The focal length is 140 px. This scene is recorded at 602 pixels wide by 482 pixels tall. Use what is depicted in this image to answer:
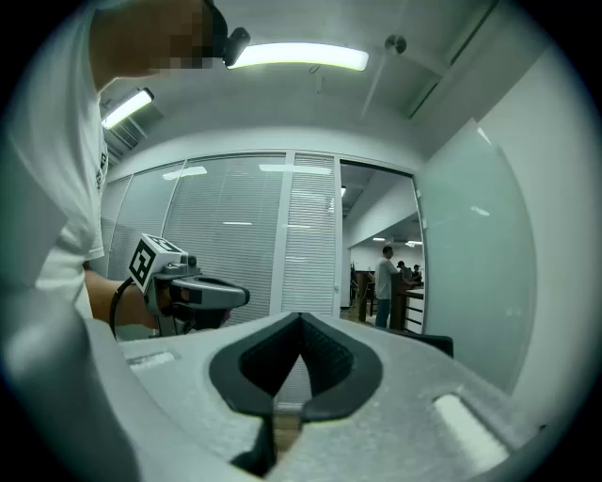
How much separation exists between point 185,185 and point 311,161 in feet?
4.568

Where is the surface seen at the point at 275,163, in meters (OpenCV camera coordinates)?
(-0.266, -0.776, 1.309)

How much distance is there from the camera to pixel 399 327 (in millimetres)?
1931

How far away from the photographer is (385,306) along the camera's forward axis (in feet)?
8.241

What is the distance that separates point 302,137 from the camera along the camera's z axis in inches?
54.50

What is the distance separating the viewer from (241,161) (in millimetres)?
1311

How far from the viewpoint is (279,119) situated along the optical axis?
1457mm

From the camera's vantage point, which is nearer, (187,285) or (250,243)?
(187,285)

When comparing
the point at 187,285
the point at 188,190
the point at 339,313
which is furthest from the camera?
the point at 188,190

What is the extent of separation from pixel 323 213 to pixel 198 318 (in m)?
1.141

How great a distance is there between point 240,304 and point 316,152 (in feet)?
5.085

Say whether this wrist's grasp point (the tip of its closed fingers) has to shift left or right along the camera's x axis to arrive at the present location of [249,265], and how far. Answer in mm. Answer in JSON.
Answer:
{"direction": "left", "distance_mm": 413}

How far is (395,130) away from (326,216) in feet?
5.983

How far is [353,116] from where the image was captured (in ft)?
4.998

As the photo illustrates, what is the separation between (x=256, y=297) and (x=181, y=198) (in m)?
1.307

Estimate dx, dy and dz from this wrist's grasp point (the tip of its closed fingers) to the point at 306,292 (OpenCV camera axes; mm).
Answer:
(42, 349, 957)

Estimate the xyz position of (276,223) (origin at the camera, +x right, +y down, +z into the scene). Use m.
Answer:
(-0.215, -0.143, 1.176)

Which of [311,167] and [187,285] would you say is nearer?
[187,285]

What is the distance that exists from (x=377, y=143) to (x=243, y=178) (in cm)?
162.2

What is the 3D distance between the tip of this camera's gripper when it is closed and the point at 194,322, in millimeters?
191

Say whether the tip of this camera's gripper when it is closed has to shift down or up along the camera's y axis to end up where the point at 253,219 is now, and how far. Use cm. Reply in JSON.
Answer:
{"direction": "up", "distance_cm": 23.2}

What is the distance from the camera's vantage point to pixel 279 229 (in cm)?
115.7

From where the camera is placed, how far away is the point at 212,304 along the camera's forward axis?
0.158 m

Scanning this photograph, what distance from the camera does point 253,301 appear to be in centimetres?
103.8

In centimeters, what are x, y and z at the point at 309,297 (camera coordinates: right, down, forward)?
(6.4, 43.9, 105.7)

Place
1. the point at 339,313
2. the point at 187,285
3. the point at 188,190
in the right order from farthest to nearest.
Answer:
1. the point at 188,190
2. the point at 339,313
3. the point at 187,285
